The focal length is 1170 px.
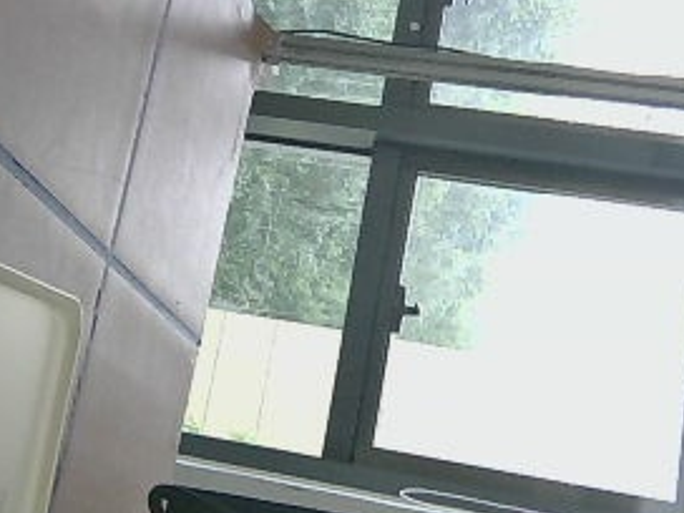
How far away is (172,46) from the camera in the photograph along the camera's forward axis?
1.102 meters

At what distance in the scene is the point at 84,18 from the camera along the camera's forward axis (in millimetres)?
863

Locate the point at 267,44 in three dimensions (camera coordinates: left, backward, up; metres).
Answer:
(0.093, -1.449, 0.264)

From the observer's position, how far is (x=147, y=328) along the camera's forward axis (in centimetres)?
115.5

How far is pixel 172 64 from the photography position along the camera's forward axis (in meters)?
1.110

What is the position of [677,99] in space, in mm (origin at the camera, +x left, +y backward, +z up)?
(-388, -1387, 183)

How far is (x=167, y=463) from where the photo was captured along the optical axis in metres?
1.318

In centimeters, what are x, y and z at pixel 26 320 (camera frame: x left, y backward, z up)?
(22.8, -83.1, -4.6)

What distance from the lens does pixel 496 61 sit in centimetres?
140.8

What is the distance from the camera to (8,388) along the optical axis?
819 millimetres

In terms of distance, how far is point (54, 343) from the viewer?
897 mm

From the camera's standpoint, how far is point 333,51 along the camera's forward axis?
1.433 m
